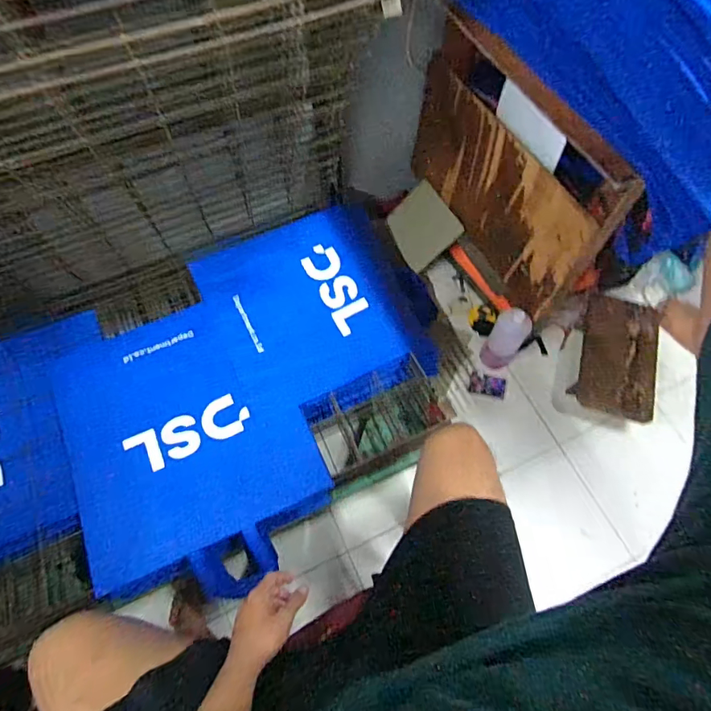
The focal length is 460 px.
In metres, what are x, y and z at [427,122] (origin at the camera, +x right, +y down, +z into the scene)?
(0.187, -0.605, 1.206)

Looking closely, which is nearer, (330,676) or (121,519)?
(330,676)

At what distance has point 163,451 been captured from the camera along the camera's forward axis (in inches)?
37.20

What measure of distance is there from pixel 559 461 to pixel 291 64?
3.615 feet

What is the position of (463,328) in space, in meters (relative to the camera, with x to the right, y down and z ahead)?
(0.314, -0.078, 1.345)

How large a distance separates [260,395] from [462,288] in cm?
72.7

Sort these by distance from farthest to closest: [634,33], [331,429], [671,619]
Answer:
1. [331,429]
2. [634,33]
3. [671,619]

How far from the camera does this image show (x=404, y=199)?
4.317 ft

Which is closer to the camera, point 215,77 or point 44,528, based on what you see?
point 215,77

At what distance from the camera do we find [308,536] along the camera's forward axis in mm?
1144

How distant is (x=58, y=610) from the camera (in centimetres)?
101.3

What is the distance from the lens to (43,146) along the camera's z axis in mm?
889

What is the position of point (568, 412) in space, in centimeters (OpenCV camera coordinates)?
(57.8, 15.4, 126.0)

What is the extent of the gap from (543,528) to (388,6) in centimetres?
114.9

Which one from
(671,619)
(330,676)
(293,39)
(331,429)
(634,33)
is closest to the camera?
(671,619)

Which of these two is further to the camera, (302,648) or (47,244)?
(47,244)

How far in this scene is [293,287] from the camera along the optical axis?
110.2cm

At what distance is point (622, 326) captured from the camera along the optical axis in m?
1.23

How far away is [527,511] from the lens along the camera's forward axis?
120.2cm

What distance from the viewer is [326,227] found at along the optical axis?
1145 millimetres

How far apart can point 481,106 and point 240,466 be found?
3.037ft

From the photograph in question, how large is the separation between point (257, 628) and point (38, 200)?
35.65 inches

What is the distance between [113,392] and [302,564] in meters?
0.59
